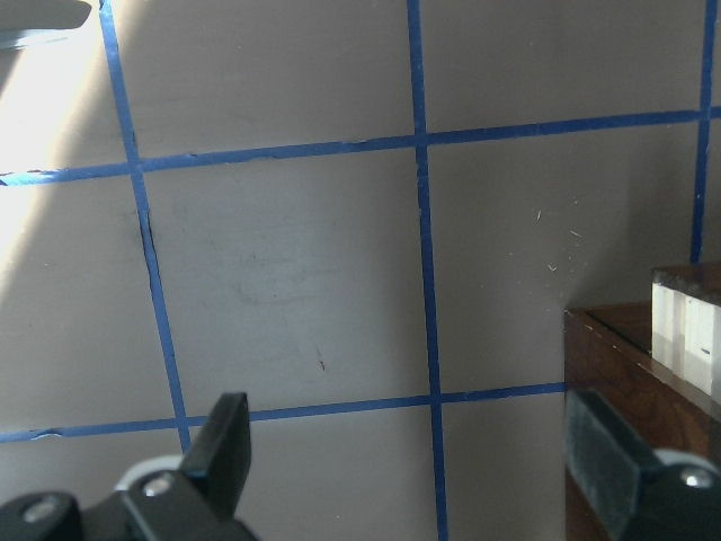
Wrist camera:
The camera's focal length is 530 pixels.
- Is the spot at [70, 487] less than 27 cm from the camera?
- no
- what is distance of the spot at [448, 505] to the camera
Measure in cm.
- 52.4 cm
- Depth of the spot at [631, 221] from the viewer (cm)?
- 46.1 cm
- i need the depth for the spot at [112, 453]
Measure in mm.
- 500 mm
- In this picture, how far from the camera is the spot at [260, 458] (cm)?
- 50.5 cm
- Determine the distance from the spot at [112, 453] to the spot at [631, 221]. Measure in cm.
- 52.4 cm
